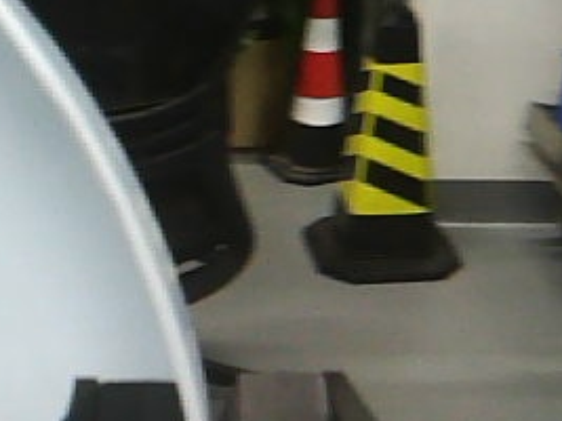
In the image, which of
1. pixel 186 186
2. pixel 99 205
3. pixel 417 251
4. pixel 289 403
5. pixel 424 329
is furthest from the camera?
pixel 417 251

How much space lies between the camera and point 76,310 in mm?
136

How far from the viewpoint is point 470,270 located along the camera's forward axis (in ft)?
7.988

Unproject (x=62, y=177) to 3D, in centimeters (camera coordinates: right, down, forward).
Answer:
(-2.8, -0.4, 13.3)

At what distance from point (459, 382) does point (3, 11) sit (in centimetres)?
193.9

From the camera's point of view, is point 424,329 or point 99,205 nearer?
point 99,205

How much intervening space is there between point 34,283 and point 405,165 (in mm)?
2234

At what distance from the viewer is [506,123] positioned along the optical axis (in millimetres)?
2579

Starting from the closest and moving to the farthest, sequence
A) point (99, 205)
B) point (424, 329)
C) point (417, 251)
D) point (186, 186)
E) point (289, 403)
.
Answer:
point (289, 403) → point (99, 205) → point (186, 186) → point (424, 329) → point (417, 251)

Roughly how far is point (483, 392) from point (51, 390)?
6.209 ft

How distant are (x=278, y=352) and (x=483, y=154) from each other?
856 mm

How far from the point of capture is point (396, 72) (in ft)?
7.521

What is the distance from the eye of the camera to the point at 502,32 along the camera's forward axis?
2.495 metres

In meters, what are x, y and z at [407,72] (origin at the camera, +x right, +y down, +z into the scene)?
(0.272, -0.302, 2.296)

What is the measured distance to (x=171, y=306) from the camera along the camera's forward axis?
11.8 cm

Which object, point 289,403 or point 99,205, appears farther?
point 99,205

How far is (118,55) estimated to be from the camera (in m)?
1.390

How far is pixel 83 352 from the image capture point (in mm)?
137

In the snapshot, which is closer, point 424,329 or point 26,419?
point 26,419

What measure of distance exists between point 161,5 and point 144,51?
70mm

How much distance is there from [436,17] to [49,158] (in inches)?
95.89

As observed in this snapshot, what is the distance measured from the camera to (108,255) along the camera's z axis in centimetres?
13.2

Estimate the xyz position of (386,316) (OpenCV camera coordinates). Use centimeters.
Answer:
(21.5, 21.9, 221.4)
